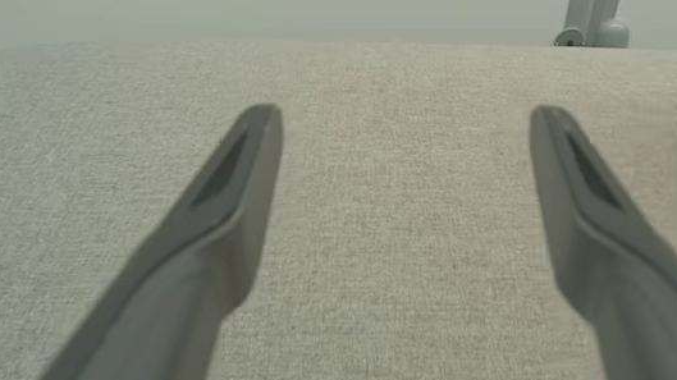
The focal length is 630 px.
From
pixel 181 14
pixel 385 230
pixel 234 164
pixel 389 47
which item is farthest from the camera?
pixel 181 14

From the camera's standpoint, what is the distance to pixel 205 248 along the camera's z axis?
7.9 cm

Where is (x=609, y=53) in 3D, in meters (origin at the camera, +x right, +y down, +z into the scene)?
(0.192, -0.096, 0.421)

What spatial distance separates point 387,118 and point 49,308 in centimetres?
18.3

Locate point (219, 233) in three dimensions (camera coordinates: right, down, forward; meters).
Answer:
(-0.015, 0.005, 0.081)

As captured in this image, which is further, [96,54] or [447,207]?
[96,54]

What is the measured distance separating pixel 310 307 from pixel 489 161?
121 mm

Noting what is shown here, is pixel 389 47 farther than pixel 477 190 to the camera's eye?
Yes

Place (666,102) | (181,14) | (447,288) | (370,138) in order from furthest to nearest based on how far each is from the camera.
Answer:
(181,14), (666,102), (370,138), (447,288)

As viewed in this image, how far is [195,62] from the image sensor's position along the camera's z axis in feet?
1.345

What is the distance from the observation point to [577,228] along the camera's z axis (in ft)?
0.268

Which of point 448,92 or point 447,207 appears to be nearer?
point 447,207

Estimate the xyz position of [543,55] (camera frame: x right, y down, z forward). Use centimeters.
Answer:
(14.2, -9.2, 41.6)

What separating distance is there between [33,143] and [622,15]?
665mm

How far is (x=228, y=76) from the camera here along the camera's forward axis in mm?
389

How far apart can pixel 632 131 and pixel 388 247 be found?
0.162 m

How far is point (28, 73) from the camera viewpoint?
0.410 metres

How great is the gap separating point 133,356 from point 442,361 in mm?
178

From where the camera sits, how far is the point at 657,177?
0.299 metres

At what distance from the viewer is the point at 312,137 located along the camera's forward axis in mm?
331

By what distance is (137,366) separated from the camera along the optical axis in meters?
0.068

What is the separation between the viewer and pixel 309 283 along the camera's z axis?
25.8 cm

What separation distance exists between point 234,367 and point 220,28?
578 mm
